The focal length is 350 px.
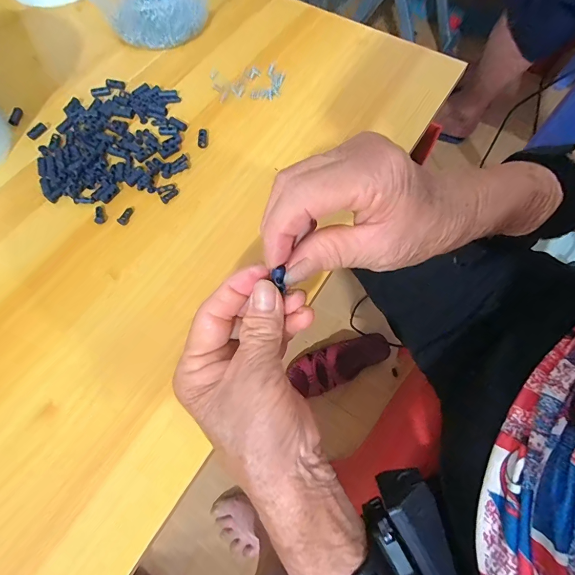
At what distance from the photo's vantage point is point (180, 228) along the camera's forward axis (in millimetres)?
298

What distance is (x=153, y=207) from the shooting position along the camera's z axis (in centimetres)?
30.6

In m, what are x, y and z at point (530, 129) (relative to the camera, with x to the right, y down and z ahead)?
(0.667, -0.433, 0.966)

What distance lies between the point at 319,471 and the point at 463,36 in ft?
4.462

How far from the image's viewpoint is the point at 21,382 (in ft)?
0.805

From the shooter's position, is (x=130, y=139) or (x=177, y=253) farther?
(x=130, y=139)

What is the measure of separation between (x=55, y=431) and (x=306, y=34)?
44.7 cm

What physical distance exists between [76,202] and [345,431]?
601 mm

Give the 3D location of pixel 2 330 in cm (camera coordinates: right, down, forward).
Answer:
(-21.2, 3.2, 26.2)

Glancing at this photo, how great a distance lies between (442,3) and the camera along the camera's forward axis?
1000mm

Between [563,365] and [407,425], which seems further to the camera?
[407,425]

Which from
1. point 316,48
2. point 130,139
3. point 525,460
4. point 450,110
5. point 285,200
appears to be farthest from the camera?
point 450,110

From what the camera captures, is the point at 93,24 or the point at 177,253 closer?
the point at 177,253

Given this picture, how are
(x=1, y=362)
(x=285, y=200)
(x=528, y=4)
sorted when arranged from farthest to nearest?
(x=528, y=4) > (x=1, y=362) > (x=285, y=200)

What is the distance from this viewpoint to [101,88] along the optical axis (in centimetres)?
36.0

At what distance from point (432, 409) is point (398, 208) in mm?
307

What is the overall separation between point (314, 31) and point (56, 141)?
0.298 m

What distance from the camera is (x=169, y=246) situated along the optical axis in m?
0.291

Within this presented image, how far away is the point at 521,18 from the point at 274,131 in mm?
703

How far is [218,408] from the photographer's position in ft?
0.599

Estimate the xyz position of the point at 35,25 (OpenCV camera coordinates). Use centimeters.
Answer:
(-30.0, -31.1, 41.9)

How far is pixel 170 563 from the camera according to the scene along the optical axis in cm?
60.5

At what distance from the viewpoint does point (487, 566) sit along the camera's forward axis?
0.231m
